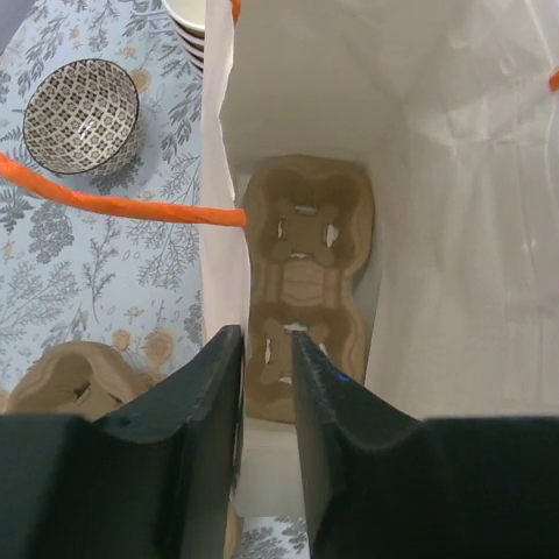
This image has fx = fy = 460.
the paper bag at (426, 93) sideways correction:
right by 9.1 centimeters
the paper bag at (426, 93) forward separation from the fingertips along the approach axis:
16.9 centimeters
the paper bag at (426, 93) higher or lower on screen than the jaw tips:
higher
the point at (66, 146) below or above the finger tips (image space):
above
